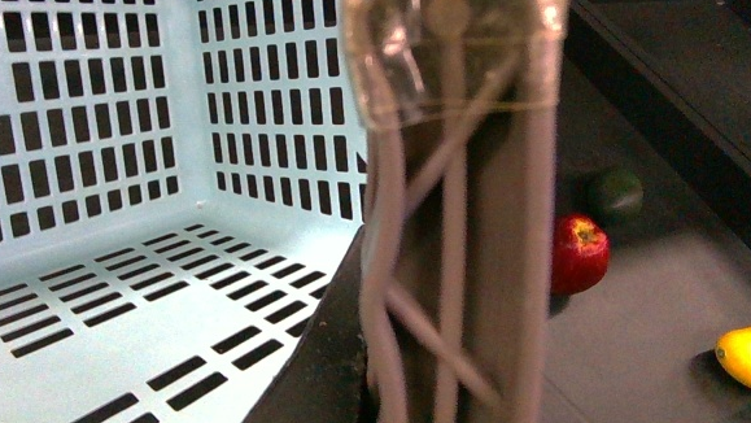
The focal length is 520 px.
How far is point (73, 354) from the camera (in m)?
0.22
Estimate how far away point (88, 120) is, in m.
0.30
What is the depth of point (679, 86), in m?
0.81
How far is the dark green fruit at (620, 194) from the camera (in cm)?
66.2
